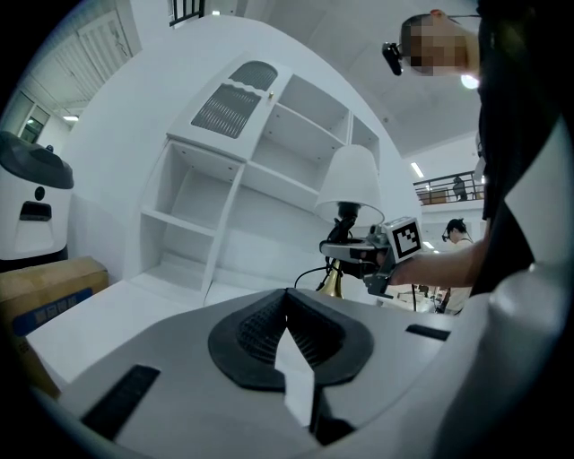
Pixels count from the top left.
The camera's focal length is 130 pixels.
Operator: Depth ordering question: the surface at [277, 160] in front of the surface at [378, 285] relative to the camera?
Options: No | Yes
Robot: No
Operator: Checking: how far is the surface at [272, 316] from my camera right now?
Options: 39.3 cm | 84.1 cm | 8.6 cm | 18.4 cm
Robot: 8.6 cm
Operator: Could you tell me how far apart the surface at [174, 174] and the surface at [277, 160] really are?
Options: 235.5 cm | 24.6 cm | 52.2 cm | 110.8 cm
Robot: 52.2 cm
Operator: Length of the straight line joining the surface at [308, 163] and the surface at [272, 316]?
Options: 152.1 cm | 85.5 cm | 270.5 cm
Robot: 85.5 cm
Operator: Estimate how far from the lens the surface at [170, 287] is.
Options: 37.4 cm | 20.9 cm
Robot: 37.4 cm
